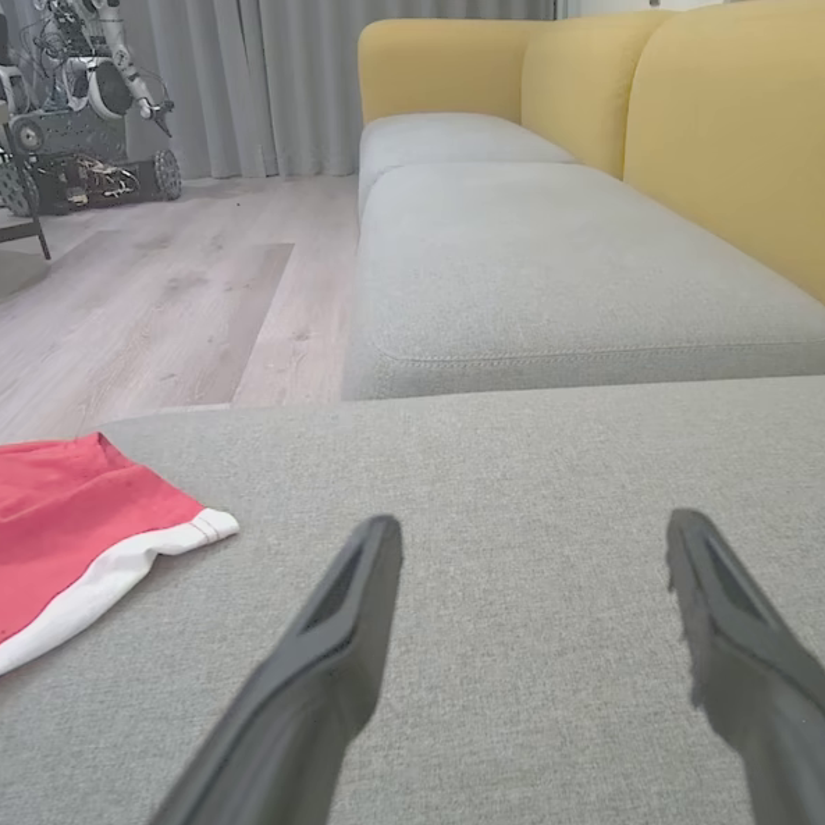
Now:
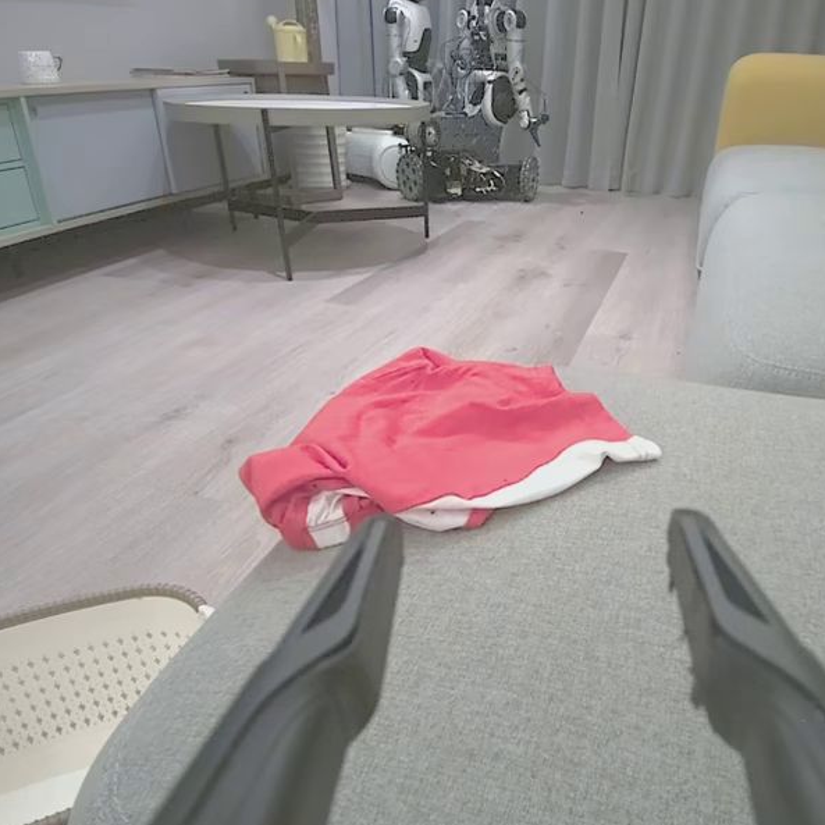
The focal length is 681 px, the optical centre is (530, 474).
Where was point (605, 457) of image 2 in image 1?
[155, 554]
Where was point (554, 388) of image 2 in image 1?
[98, 466]
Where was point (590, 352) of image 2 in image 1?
[264, 362]
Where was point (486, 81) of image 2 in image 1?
[86, 69]
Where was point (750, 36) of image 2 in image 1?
[375, 2]
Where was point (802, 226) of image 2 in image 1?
[438, 197]
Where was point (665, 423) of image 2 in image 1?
[258, 476]
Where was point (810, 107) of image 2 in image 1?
[446, 72]
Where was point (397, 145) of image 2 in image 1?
out of view
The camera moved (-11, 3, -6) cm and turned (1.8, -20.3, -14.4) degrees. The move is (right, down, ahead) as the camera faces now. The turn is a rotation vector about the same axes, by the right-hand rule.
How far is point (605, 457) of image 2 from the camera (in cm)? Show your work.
In image 1: (155, 554)
Lens distortion: small
Corrected for the turn = (155, 554) rotated by (-1.8, 20.3, 14.4) degrees = (416, 508)
Shift in x = 416 - 605 = -189 px
Pixels from centre = 416 - 530 = -114 px
Depth = (focal length * move right - pixels from centre * move ahead) / shift = (681 * (-11) - (-114) * (-6)) / (-189) = (-7491 - 684) / (-189) = -8175 / (-189) = 43.3 cm
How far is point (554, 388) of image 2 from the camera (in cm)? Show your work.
In image 1: (98, 466)
Lens distortion: small
Corrected for the turn = (98, 466) rotated by (-1.8, 20.3, 14.4) degrees = (393, 422)
Shift in x = 393 - 554 = -161 px
Pixels from centre = 393 - 530 = -137 px
Depth = (focal length * move right - pixels from centre * move ahead) / shift = (681 * (-11) - (-137) * (-6)) / (-161) = (-7491 - 822) / (-161) = -8313 / (-161) = 51.6 cm
